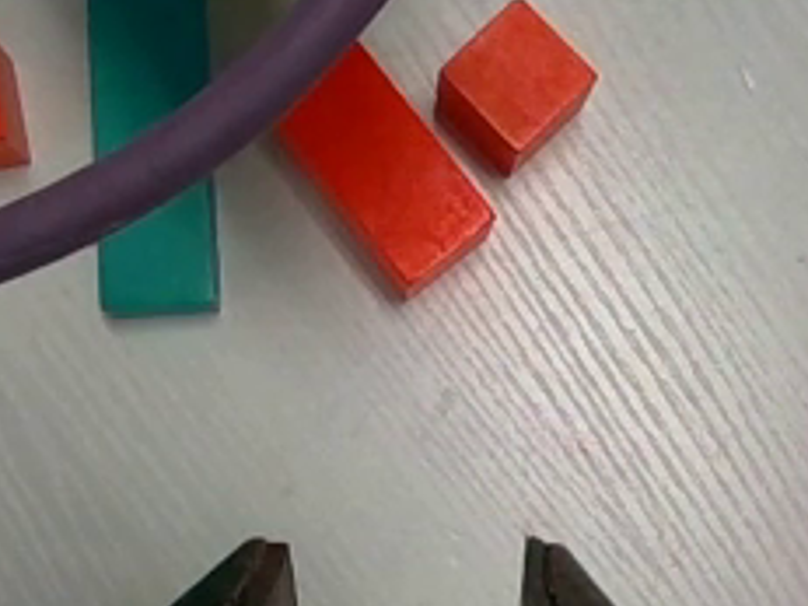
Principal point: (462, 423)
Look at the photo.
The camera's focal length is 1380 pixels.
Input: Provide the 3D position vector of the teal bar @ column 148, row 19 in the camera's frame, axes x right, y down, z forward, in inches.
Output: (-2.7, -3.5, 12.0)
